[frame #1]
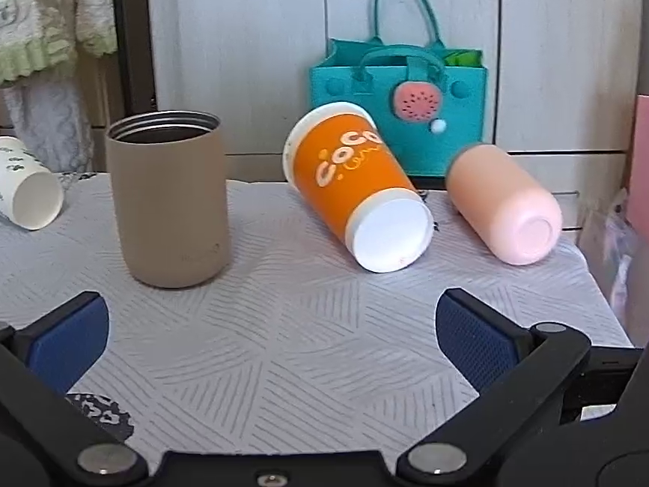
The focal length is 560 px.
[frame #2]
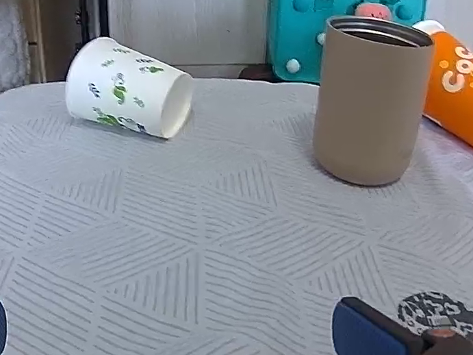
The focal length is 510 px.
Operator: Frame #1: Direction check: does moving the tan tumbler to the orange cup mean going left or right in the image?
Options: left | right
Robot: right
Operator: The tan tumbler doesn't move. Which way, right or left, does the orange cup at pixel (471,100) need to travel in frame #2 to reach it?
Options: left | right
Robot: left
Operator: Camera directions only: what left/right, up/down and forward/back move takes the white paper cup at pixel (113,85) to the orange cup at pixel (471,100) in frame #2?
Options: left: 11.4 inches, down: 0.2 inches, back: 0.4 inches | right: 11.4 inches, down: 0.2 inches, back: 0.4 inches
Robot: right: 11.4 inches, down: 0.2 inches, back: 0.4 inches
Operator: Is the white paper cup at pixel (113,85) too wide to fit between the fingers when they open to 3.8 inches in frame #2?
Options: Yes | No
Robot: No
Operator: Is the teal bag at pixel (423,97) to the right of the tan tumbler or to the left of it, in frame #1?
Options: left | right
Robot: right
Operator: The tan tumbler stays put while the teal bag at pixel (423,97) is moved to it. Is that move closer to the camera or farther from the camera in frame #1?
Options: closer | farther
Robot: closer
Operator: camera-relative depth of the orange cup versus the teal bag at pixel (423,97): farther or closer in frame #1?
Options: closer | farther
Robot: closer
